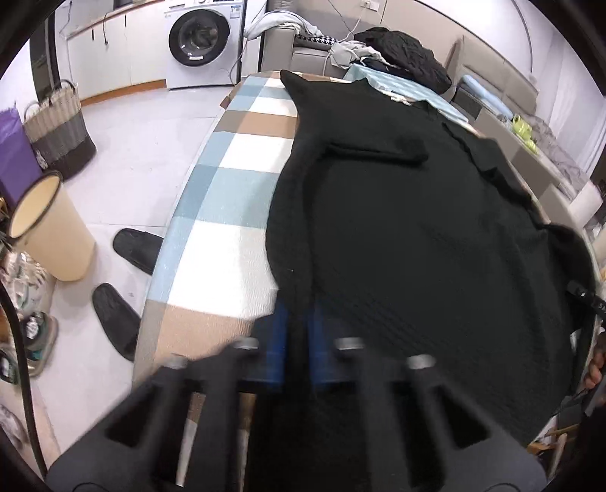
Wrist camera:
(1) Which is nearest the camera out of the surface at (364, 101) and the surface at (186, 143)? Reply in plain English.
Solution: Checking the surface at (364, 101) against the surface at (186, 143), the one with less depth is the surface at (364, 101).
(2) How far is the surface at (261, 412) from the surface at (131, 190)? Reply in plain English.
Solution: The surface at (131, 190) lies at a distance from the surface at (261, 412) of about 109.0 centimeters.
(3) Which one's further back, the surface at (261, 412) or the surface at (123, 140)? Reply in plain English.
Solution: Out of the surface at (261, 412) and the surface at (123, 140), the one further from the camera is the surface at (123, 140).
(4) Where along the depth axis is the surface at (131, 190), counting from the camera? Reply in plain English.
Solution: The camera's distance to the surface at (131, 190) comes out to 84.5 centimeters.
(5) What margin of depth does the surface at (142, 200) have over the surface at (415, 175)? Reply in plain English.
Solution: Taking the surface at (415, 175) as the reference, the surface at (142, 200) is farther away by 56.6 centimeters.
